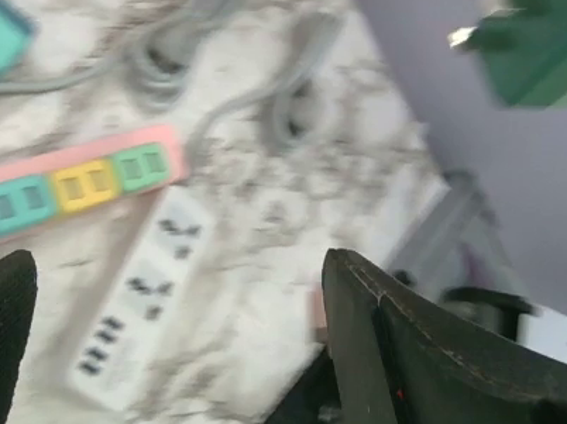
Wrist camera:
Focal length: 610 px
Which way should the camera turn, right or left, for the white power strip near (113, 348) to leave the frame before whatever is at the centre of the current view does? Right.
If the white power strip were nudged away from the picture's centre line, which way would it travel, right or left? Left.
